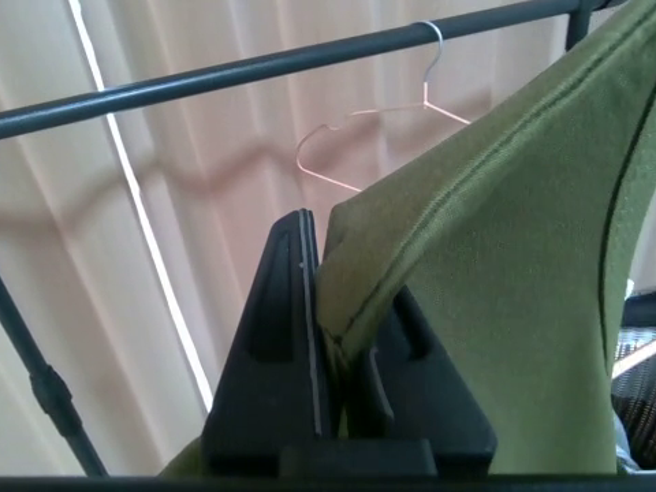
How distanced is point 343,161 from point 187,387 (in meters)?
0.455

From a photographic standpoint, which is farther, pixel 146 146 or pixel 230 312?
pixel 230 312

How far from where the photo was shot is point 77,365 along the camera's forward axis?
674 millimetres

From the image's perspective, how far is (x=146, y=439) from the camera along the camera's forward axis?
827 mm

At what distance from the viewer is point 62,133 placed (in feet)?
1.717

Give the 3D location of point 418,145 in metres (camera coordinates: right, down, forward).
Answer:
(0.152, -0.172, 0.782)

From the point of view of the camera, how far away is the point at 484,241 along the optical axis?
12.6 cm

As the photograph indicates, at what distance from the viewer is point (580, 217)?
0.408 feet

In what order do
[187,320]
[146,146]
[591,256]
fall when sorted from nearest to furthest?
[591,256] < [146,146] < [187,320]

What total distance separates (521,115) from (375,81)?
2.110ft

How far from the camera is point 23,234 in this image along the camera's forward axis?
0.565 m

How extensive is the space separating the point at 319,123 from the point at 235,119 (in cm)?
13.7

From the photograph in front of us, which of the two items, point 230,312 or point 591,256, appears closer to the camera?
point 591,256

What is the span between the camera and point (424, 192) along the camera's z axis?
0.082 metres

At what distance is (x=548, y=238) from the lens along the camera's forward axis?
127 millimetres

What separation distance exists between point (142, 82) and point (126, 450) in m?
0.698

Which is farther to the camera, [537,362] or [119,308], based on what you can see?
[119,308]

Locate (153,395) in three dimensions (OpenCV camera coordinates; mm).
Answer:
(-306, 262, 761)

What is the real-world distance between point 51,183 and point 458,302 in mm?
593

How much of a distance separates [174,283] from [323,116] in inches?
13.13

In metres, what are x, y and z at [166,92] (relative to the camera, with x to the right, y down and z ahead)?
(-0.144, -0.137, 0.386)

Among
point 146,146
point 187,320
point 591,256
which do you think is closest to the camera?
point 591,256

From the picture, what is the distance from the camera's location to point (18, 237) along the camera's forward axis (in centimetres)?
56.0
